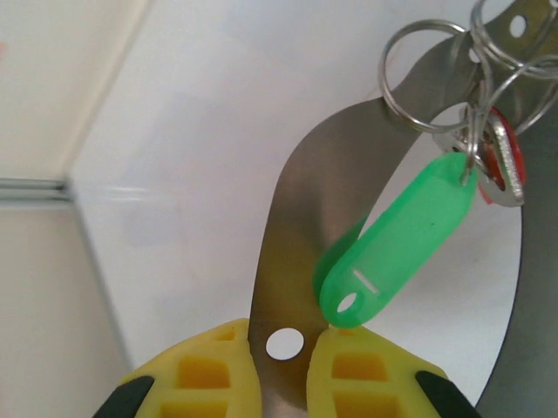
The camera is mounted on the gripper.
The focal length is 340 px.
* **the green tag near [397, 248] depth (from camera) (cm):** 7.3
* **pixel [66, 265] depth (from camera) (cm):** 57.1
* **pixel [44, 240] depth (from camera) (cm):** 57.1
* **pixel [71, 191] depth (from camera) (cm):** 61.8
* **pixel [153, 88] depth (from camera) (cm):** 41.0
* **pixel [325, 377] depth (from camera) (cm):** 6.4
* **pixel [268, 370] depth value (cm):** 7.6
* **pixel [262, 303] distance from viewpoint (cm):** 7.8
